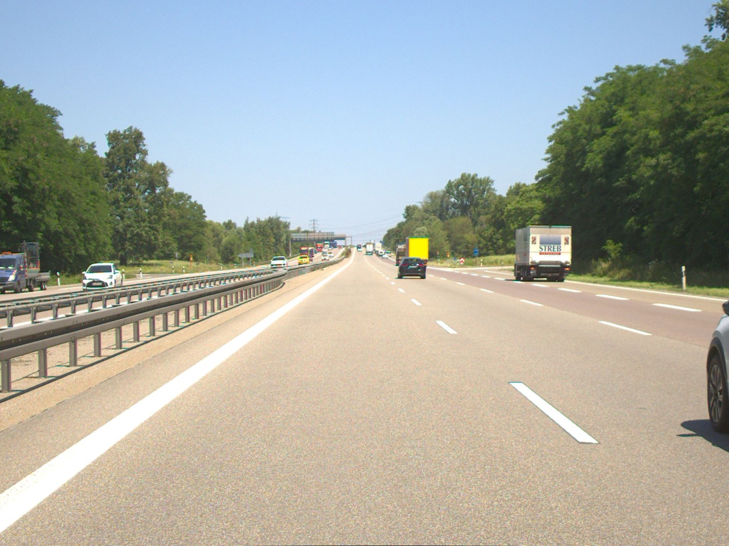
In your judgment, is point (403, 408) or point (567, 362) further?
point (567, 362)

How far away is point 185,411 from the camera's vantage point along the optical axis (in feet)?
49.6

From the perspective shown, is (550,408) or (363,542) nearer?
(363,542)

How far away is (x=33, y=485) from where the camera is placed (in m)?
10.3

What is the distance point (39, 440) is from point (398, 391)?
5.60m

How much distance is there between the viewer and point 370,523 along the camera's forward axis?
8.98 m

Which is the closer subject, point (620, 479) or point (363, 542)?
point (363, 542)

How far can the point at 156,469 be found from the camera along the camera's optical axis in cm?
1105

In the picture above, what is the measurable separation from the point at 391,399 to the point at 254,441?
3.85 m

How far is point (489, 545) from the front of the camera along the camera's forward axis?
825cm

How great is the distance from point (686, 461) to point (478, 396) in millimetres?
5268

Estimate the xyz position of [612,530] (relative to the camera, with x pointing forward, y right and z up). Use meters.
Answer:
(8.74, 1.39, -1.43)

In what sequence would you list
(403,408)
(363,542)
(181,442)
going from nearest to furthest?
(363,542)
(181,442)
(403,408)

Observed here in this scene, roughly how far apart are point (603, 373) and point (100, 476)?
1076 cm

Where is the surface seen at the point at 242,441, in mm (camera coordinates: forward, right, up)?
(12720, -990, -1362)

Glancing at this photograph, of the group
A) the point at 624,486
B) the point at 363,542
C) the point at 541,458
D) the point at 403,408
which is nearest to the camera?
the point at 363,542

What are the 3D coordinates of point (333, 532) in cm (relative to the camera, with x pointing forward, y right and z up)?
(863, -17, -142)

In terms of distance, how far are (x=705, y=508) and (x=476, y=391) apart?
808 cm

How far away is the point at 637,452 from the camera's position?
1226 cm

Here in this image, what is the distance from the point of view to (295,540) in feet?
27.6

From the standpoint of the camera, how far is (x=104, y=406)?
15591 millimetres

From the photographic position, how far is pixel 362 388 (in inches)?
701

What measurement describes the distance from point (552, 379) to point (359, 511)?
10.1 meters
